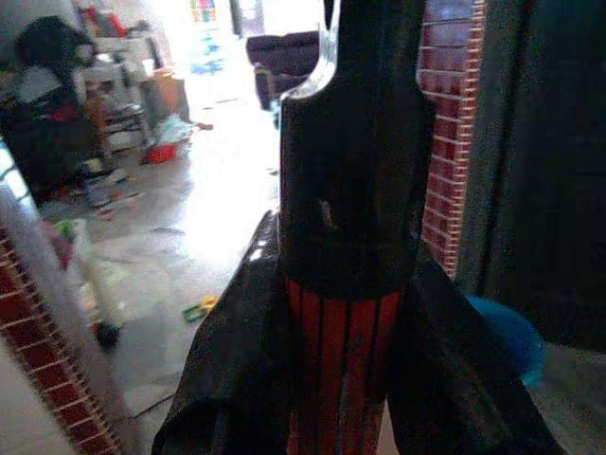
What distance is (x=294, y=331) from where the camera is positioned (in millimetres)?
67

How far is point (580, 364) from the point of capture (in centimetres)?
100.0

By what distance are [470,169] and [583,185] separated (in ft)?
0.845

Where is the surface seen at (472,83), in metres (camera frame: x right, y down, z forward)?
(0.353, -0.302, 0.808)

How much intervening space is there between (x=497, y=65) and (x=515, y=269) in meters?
0.523

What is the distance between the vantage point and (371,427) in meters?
0.078

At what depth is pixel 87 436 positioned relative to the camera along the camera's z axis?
0.735 m

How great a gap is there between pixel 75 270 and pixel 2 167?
38.9 cm

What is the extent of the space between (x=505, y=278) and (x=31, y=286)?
1069 mm

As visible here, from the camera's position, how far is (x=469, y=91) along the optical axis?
81.5 centimetres

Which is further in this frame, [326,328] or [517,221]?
[517,221]

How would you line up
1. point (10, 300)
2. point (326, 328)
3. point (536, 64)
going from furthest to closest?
1. point (536, 64)
2. point (10, 300)
3. point (326, 328)

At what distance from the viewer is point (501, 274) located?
1.041 m

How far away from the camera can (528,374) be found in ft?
2.463

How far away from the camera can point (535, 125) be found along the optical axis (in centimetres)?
86.0

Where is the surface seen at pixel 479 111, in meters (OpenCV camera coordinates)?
(0.381, -0.254, 0.841)

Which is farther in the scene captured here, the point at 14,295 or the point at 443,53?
the point at 443,53

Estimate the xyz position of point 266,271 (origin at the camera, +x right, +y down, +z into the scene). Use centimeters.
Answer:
(-0.7, 0.8, 6.9)

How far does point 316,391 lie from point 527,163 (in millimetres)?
994

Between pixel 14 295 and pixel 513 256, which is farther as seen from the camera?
pixel 513 256

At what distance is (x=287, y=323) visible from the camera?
0.214 feet

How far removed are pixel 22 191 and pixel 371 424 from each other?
83.0cm

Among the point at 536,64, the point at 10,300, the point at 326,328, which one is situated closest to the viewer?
the point at 326,328
